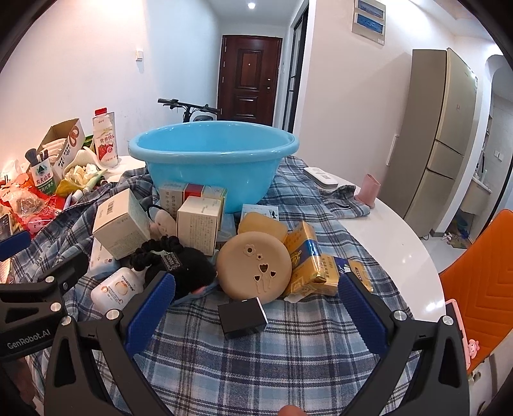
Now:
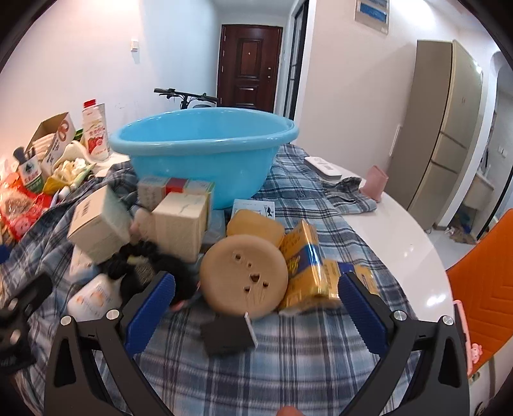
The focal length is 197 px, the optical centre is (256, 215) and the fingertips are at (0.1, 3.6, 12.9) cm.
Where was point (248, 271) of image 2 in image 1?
[258, 262]
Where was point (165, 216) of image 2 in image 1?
[190, 215]
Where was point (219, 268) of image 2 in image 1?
[233, 259]
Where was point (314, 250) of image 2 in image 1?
[313, 244]
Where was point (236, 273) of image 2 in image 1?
[247, 263]
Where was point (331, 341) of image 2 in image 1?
[330, 323]
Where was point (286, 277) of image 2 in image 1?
[290, 268]
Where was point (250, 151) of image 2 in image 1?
[255, 162]
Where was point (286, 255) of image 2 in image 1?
[290, 250]
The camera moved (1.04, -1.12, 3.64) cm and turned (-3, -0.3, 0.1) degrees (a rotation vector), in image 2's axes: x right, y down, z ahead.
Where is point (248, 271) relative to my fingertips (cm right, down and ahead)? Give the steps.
In image 1: (258, 262)
Lens distortion: small
Without the rotation = (258, 262) rotated by (3, 0.3, -0.1) degrees = (259, 251)
Shift in y = 251 − 271 = -20 px
Pixels from centre = 251 − 215 = 36 px
Depth = (focal length × move down − pixels from centre × move ahead) / shift = (197 × (-1.12) − 36 × 3.64) / (-20) = (-220.64 − 131.04) / (-20) = -351.68 / (-20) = 17.6 cm
Right of the camera = (x − centre x) × depth / focal length = (248 − 256) × 17.6 / 197 = -0.7 cm
Down from the camera = (y − centre y) × depth / focal length = (271 − 215) × 17.6 / 197 = 5.0 cm
From the fingertips = (right, down, depth) − fingertips = (-0.7, 5.0, 17.6) − (0.1, 3.6, 12.9) = (-0.8, 1.4, 4.7) cm
If I closed now, would that point be between the fingertips? no
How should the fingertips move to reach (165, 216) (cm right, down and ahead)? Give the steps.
In image 1: (190, 215)
Lens distortion: too large to triangulate
Depth ≈ 15.5 cm
Right of the camera ≈ -7.7 cm
Down from the camera ≈ 0.1 cm
From the fingertips = (right, down, depth) − fingertips = (-7.7, 0.1, 15.5) − (0.1, 3.6, 12.9) = (-7.8, -3.5, 2.6) cm
If I closed now, would that point be between the fingertips? no
